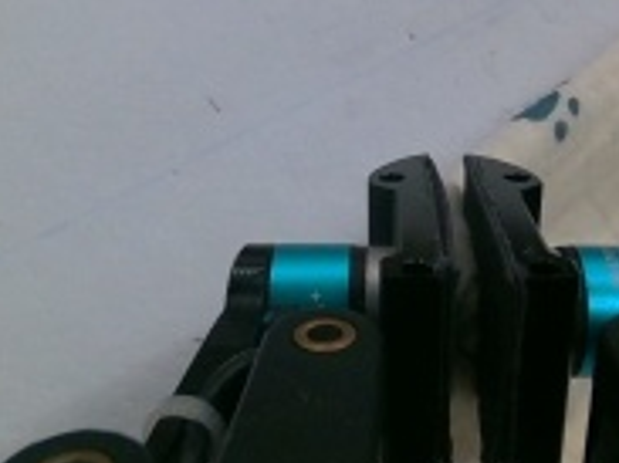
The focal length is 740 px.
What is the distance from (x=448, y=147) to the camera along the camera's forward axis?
19.4 cm

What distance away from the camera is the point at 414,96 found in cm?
20.3

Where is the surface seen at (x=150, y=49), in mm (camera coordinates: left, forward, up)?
(43, 203, 50)

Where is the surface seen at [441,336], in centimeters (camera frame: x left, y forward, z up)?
(-1.5, 8.1, -1.1)

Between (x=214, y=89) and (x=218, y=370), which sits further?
(x=214, y=89)

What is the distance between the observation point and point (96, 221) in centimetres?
17.0

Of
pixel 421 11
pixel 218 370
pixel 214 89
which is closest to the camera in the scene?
pixel 218 370

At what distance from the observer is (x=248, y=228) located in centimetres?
17.3

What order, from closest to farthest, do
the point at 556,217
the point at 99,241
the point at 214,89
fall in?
the point at 556,217 < the point at 99,241 < the point at 214,89

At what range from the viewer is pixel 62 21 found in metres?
0.205

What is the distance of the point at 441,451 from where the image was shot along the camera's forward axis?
8.3cm

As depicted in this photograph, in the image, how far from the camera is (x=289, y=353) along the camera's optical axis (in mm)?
69

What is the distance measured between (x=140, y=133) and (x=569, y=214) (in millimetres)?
105

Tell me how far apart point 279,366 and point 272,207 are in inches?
4.39

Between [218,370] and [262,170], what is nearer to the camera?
[218,370]

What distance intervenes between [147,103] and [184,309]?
6.1 cm

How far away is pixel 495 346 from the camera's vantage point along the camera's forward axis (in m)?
0.086

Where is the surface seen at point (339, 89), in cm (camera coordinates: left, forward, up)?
(-0.9, 20.2, 3.9)

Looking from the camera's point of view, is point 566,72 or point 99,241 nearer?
point 99,241

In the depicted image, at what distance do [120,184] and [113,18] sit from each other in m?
0.059

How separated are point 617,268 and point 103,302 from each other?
112 mm

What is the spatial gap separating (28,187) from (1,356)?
4.1 cm

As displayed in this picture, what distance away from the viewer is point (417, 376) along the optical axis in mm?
81
